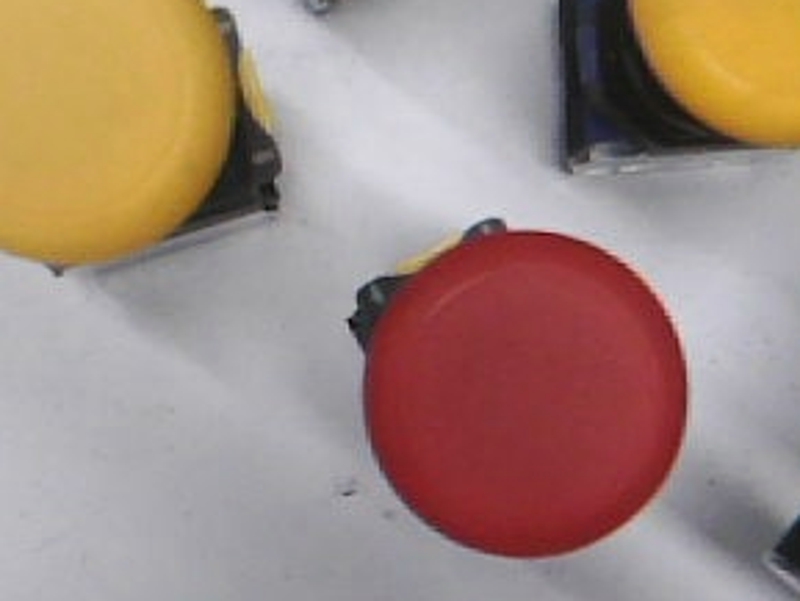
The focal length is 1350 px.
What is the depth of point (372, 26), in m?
0.227
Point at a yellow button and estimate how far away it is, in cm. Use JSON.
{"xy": [62, 87], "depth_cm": 15.0}
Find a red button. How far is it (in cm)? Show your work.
Pixel: (524, 361)
Edge pixels: (525, 234), (525, 555)
Apparent span = 555 − 234 = 321 px
Real span ≈ 3.7 cm
Distance from the camera = focal length × real span ÷ apparent span = 1350 × 3.7 ÷ 321 = 15.6 cm
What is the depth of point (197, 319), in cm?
22.8
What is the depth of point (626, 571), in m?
0.236
